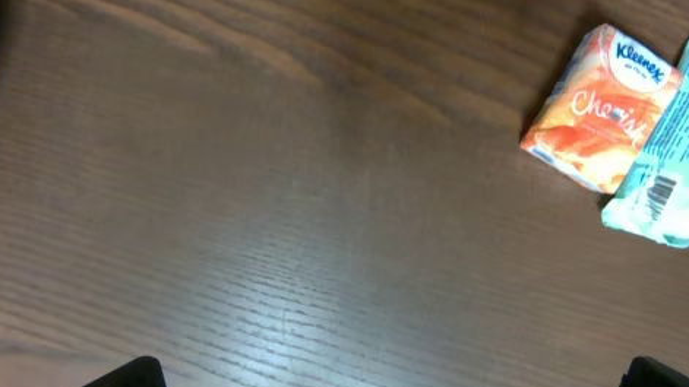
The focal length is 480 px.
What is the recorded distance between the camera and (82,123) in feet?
0.879

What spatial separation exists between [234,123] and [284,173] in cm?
3.8

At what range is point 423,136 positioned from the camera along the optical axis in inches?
10.45

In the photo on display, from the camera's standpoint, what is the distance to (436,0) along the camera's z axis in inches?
10.32

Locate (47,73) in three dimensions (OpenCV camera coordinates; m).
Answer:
(-0.155, -0.063, 0.267)

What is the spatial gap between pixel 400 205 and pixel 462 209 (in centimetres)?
3.6

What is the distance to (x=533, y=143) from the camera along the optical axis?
0.244 meters

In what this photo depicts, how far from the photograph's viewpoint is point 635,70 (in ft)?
0.754

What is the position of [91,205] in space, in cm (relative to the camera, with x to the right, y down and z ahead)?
(-13.6, 0.7, 27.0)

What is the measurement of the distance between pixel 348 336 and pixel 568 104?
0.174 metres

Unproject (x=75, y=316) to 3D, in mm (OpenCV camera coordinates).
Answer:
(-148, 68, 273)

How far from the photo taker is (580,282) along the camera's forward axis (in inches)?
10.56

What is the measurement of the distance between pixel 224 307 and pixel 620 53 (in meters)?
0.250

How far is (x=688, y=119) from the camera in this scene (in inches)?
9.22

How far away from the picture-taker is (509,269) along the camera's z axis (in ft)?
0.880

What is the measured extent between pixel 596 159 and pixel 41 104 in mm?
293

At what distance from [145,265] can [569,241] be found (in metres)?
0.242

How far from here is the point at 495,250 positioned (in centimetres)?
26.8
